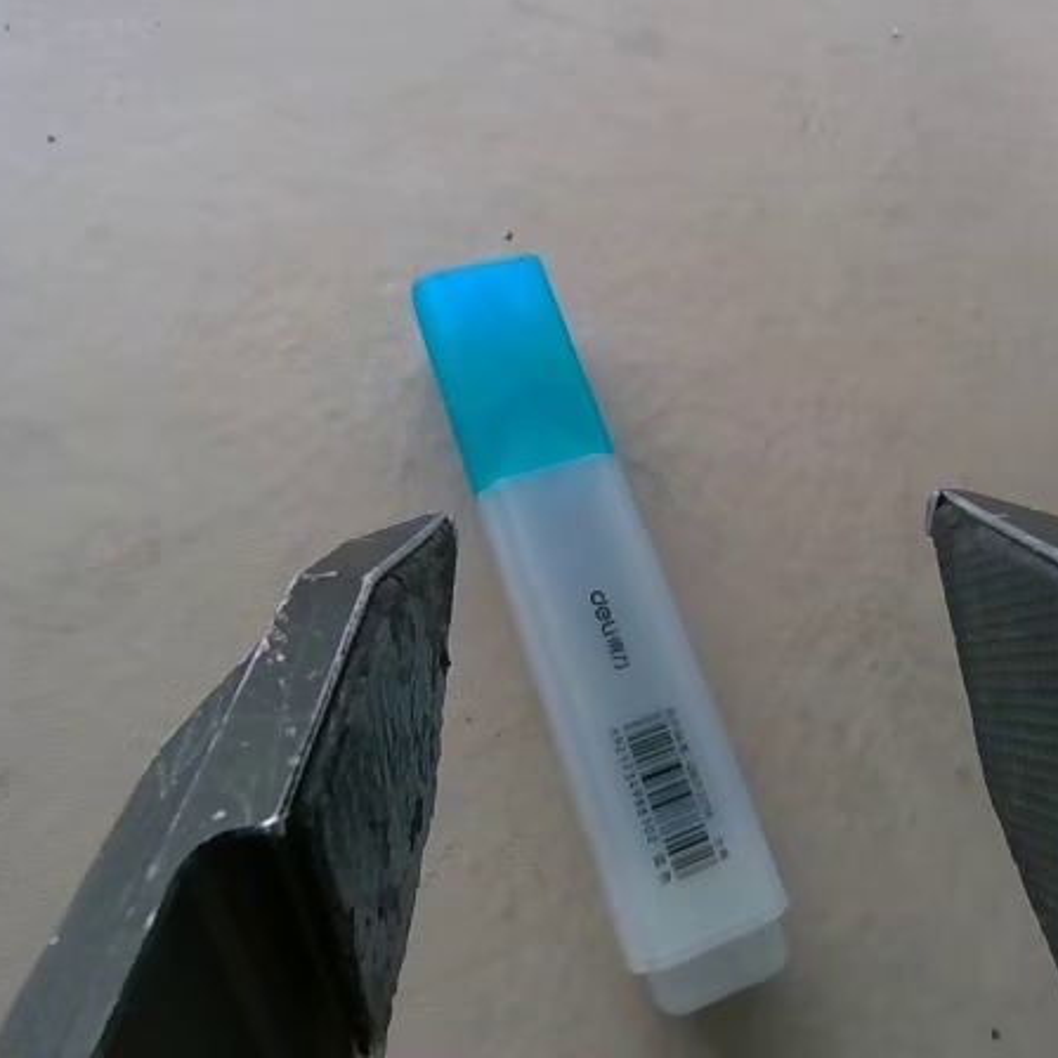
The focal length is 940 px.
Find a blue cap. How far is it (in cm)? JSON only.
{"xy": [511, 379], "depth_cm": 13.9}
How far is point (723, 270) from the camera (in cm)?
17.7
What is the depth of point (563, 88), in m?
0.188
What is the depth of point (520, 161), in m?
0.177
